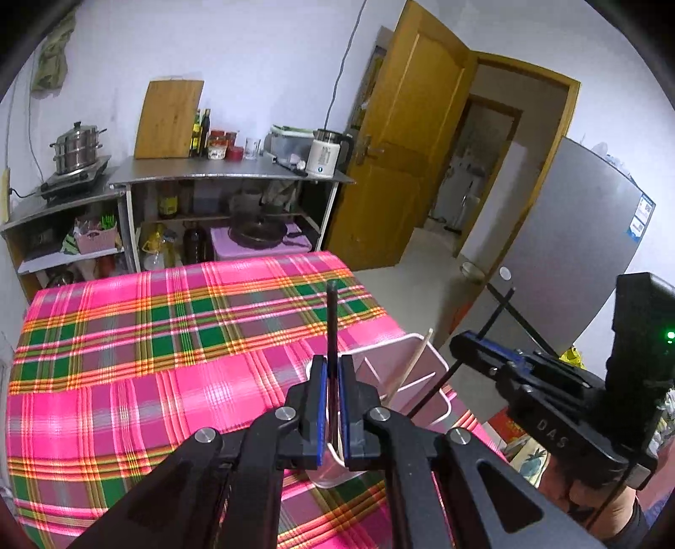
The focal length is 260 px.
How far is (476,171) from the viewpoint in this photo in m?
3.208

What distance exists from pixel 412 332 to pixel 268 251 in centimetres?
101.5

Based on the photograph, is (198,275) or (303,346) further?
(198,275)

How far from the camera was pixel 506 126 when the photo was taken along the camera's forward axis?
211.0cm

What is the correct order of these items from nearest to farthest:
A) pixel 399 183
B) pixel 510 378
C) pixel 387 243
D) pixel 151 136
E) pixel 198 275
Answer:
1. pixel 510 378
2. pixel 198 275
3. pixel 151 136
4. pixel 399 183
5. pixel 387 243

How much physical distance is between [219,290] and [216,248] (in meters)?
0.876

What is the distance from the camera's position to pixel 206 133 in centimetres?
105.6

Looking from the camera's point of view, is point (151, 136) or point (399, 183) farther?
point (399, 183)

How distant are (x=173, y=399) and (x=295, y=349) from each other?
202 mm

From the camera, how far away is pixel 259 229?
1.299 meters

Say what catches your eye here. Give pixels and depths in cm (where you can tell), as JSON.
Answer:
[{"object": "wooden door", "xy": [405, 147], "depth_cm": 141.0}, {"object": "steamer pot", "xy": [78, 147]}, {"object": "grey fridge", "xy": [569, 237]}, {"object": "pink plaid cloth", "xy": [169, 338], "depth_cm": 33.5}, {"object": "pink divided utensil holder", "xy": [415, 353]}, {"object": "kettle", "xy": [327, 152], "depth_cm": 110.1}]

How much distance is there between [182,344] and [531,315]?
3.818 feet

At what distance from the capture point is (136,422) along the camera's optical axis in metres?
0.224

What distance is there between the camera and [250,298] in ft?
1.511

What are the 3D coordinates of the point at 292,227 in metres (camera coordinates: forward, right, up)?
(1.498, -0.248, 0.405)

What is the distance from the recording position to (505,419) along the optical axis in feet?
3.481

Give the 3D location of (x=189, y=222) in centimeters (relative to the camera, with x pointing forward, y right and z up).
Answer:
(130.4, -84.9, 42.4)

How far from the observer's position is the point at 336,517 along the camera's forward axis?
0.709 ft
